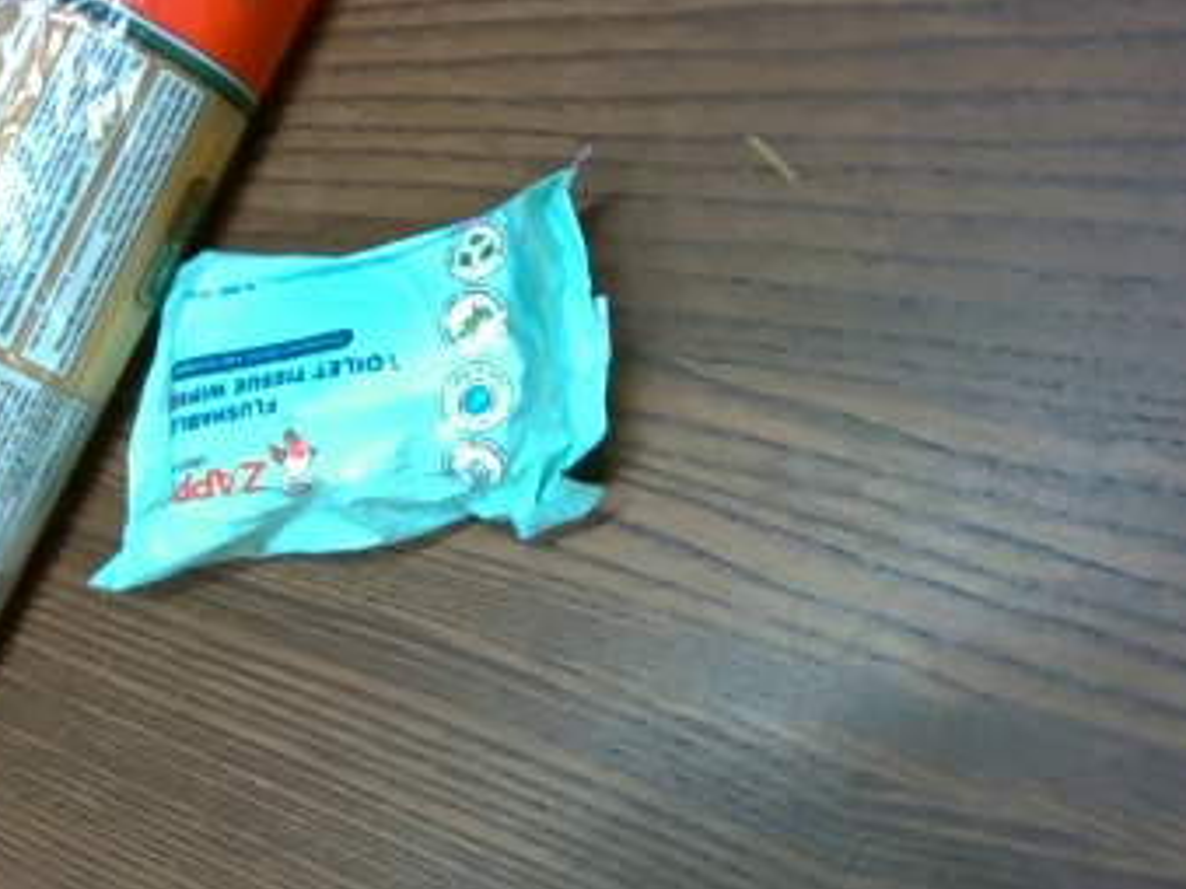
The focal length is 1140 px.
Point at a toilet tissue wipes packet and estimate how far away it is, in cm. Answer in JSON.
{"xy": [376, 379], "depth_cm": 22.9}
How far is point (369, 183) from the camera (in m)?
0.276
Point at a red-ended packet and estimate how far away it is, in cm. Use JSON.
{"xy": [106, 54], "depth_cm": 25.4}
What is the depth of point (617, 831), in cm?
23.7
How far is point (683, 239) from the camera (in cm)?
24.6
